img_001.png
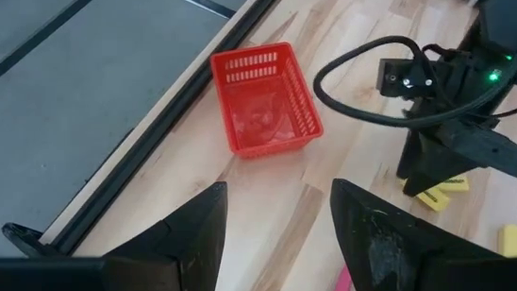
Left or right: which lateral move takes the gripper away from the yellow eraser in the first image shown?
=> left
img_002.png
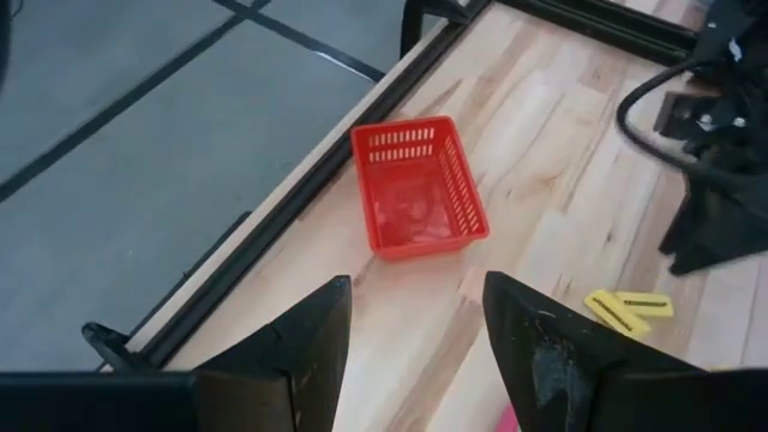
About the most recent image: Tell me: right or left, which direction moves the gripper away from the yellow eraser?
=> left
